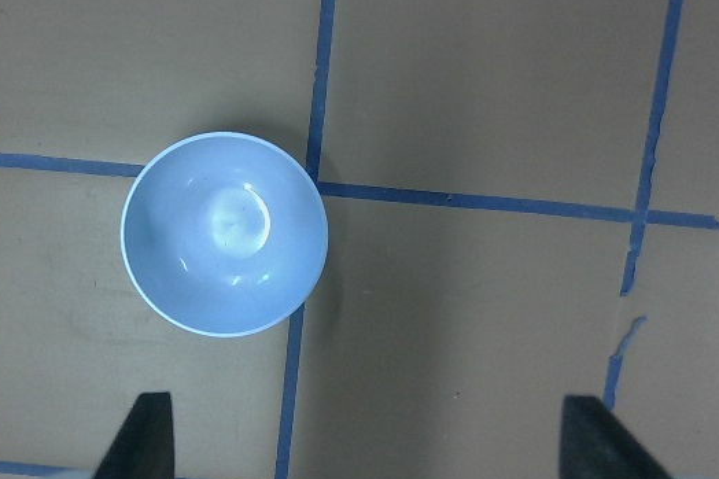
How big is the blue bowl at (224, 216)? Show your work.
True span ≈ 13.5 cm
Opposite edges: (121, 234), (327, 234)
Apparent span = 327 - 121 = 206 px
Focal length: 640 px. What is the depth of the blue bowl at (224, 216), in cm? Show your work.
Distance = focal length · true span / apparent span = 640 · 13.5 / 206 = 41.9 cm
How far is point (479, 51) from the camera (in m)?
0.449
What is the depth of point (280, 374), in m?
0.488
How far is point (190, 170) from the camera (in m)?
0.438
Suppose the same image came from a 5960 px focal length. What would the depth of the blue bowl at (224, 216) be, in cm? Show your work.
Distance = focal length · true span / apparent span = 5960 · 13.5 / 206 = 390.6 cm
